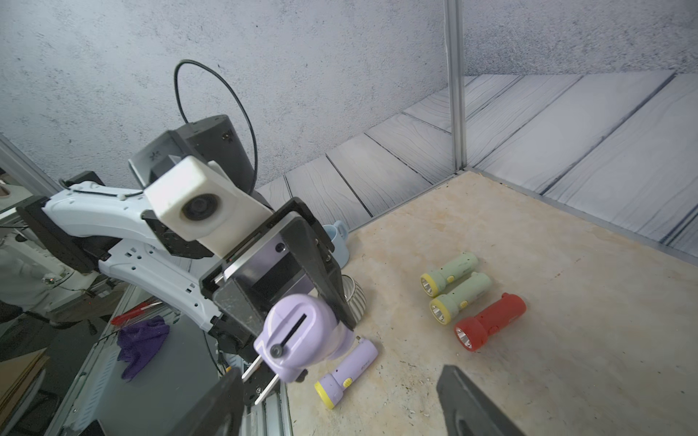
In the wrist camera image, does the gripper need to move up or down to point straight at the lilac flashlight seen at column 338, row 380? down
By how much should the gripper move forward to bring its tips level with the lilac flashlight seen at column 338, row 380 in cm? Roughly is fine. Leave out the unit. 20
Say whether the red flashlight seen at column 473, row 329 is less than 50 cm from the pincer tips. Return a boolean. True
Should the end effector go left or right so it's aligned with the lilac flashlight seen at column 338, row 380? left
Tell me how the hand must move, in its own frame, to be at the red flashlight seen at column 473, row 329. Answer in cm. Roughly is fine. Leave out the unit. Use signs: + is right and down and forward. (20, 21, 22)
